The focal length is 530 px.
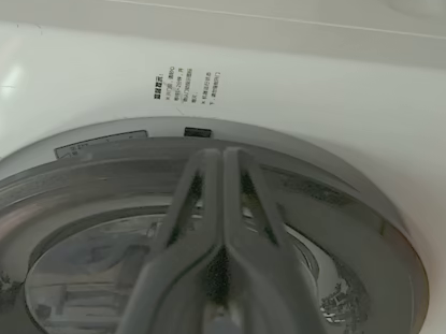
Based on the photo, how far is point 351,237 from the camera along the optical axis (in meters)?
0.435

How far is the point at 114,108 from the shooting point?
15.21 inches

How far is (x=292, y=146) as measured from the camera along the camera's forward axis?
41.1cm

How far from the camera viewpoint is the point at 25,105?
38.5 cm

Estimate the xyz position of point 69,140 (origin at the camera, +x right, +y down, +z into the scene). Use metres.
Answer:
(-0.116, -0.020, 0.395)

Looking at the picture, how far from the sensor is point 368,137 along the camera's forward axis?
1.344 feet

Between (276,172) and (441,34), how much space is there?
0.570ft

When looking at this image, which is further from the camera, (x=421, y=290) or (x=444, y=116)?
(x=421, y=290)

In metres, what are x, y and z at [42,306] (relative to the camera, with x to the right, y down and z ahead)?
(-0.180, 0.137, 0.546)

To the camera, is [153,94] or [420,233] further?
[420,233]

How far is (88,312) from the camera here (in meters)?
0.565

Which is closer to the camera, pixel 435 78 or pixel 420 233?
pixel 435 78

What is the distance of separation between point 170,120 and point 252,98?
6.5 cm

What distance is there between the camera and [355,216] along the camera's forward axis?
41.6 centimetres

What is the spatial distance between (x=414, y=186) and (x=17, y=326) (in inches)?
15.53

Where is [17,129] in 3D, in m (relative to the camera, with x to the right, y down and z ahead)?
(-0.158, -0.029, 0.401)

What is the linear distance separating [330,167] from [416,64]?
10.1 cm

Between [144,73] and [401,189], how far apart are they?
233 millimetres

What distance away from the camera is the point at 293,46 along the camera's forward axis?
0.366 meters

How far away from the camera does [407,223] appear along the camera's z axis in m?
0.479

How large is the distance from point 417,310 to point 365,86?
237 mm
